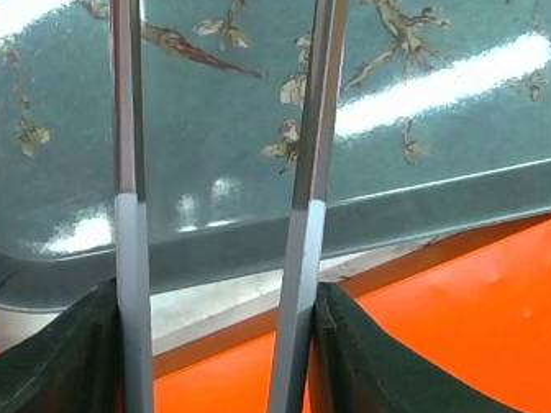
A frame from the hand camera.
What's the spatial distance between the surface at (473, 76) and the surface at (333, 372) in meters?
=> 0.139 meters.
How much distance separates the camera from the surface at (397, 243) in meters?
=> 0.214 meters.
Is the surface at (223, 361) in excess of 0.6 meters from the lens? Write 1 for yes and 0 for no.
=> 0
